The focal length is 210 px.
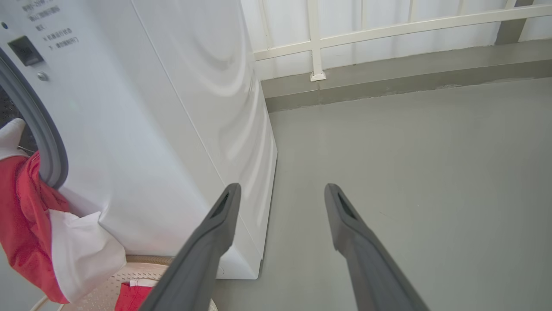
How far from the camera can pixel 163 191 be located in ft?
0.855

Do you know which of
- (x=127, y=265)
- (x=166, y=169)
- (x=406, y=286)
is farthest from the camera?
(x=127, y=265)

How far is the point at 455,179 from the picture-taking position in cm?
55.5

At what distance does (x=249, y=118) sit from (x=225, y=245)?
43.2 cm

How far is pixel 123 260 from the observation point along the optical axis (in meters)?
0.372

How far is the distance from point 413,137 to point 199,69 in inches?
28.26

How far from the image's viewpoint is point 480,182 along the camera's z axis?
0.531 metres

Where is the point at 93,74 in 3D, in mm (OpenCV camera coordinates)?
(-149, -80, 168)

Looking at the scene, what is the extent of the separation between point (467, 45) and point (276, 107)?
1.022 meters

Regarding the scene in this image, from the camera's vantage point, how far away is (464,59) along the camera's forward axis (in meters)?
0.936

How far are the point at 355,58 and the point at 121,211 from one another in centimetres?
125.9

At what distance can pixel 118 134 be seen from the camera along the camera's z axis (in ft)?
0.677

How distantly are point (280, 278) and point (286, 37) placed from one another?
1.076 meters

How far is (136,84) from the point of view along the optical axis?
0.178 meters

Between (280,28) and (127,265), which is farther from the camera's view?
(280,28)

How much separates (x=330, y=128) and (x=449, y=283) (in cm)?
62.1

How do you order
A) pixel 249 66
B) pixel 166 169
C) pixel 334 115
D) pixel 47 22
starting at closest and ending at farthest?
pixel 47 22 < pixel 166 169 < pixel 249 66 < pixel 334 115

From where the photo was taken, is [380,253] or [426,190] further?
[426,190]

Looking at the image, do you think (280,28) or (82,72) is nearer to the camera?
(82,72)

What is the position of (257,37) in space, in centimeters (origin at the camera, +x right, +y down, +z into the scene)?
(-9.4, -68.1, 106.4)

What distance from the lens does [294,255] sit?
1.622ft

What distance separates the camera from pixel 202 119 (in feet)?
0.905

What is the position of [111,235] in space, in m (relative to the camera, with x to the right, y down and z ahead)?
(-0.279, 0.105, 0.352)
